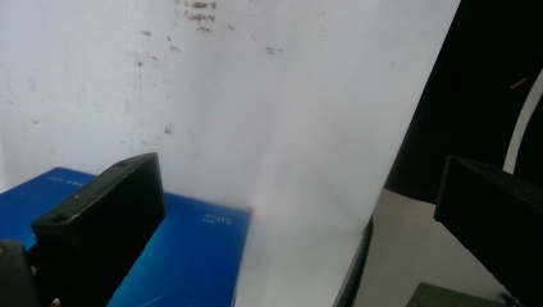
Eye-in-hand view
**How far do you reckon the white sheet near 269,115 is from the blue box near 186,255?
[a] 7.5 centimetres [b] 16.3 centimetres**
b

**Compute the depth of the white sheet near 269,115 in camera coordinates.
[a] 30.3 centimetres [b] 59.6 centimetres**
a

**which is deeper the point at 432,243 or the blue box near 186,255
[a] the blue box near 186,255 [b] the point at 432,243**
b

